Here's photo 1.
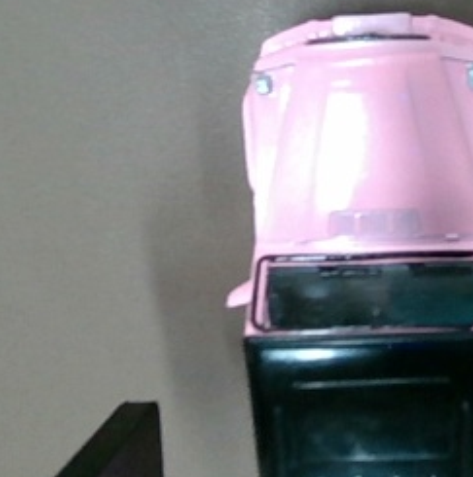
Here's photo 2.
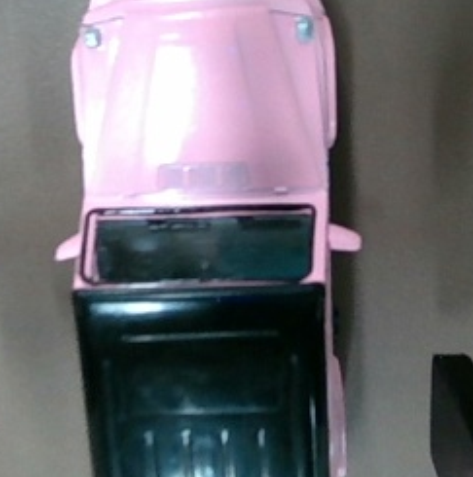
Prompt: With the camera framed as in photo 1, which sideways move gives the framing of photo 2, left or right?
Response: right

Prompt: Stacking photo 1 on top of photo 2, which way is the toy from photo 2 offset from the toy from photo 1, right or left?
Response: left

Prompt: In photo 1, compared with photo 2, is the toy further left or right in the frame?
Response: right

